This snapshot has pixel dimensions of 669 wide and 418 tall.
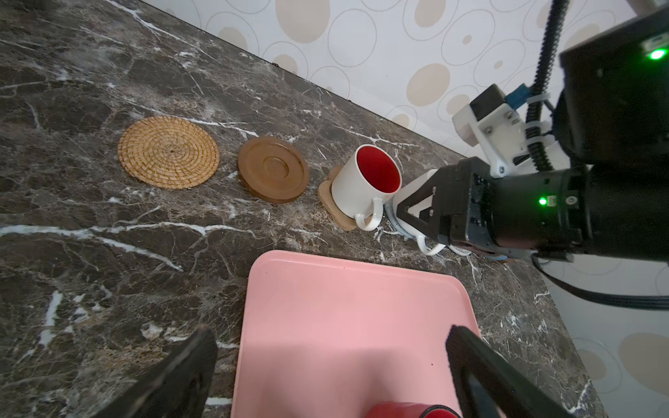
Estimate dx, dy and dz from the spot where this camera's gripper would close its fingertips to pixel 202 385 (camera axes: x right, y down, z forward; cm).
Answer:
(-4.6, 0.9, -0.9)

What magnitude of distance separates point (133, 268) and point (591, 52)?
36.5 centimetres

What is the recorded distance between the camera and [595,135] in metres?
0.128

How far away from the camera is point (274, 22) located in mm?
465

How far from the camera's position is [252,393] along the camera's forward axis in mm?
226

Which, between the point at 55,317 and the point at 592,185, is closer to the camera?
the point at 592,185

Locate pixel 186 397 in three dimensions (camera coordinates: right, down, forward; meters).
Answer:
(-0.049, 0.060, 0.079)

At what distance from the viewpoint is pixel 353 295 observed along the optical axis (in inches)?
12.78

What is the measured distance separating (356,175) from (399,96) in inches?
15.42

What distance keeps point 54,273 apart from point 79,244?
0.091 ft

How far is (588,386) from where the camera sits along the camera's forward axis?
48.7 centimetres

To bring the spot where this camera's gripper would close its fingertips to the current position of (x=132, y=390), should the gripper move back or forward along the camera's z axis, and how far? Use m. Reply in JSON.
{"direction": "back", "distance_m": 0.030}

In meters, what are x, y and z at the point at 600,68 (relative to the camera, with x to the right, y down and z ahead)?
(0.133, -0.065, 0.116)

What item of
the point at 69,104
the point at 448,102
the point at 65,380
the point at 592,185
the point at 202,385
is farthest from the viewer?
the point at 448,102

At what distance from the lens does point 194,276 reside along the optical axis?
0.822ft

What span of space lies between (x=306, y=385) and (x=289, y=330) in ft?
0.179

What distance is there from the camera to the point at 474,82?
587 mm

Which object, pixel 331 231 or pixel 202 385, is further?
pixel 331 231

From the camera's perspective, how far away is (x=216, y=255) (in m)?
0.270

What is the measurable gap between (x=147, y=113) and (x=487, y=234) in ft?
1.354

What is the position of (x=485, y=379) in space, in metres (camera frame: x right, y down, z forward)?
(0.048, 0.049, 0.073)

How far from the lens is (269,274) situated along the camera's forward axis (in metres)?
0.284

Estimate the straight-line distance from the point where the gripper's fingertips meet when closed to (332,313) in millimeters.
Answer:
218

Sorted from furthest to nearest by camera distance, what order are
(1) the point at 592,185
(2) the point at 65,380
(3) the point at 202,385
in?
1. (2) the point at 65,380
2. (1) the point at 592,185
3. (3) the point at 202,385

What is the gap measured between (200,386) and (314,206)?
0.294m

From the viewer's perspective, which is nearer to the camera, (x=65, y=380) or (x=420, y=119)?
(x=65, y=380)

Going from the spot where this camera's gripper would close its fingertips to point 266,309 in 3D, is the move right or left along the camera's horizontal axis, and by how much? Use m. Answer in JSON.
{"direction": "left", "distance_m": 0.073}
